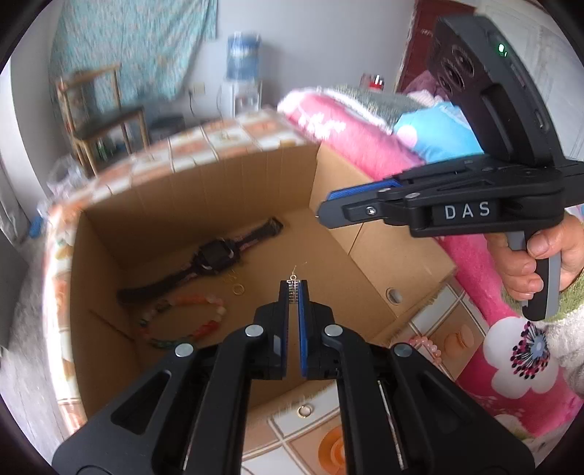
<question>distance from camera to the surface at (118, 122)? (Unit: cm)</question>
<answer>Depth: 78.0 cm.</answer>
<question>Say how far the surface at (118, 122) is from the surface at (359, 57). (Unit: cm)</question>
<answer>approx 234.9 cm</answer>
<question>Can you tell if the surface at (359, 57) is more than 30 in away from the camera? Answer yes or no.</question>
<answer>yes</answer>
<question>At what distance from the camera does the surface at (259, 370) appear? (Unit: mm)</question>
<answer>63 mm, roughly.</answer>
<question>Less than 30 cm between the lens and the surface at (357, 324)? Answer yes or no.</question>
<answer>yes</answer>
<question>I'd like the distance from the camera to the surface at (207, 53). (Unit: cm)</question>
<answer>The surface at (207, 53) sits about 122.5 cm away.</answer>
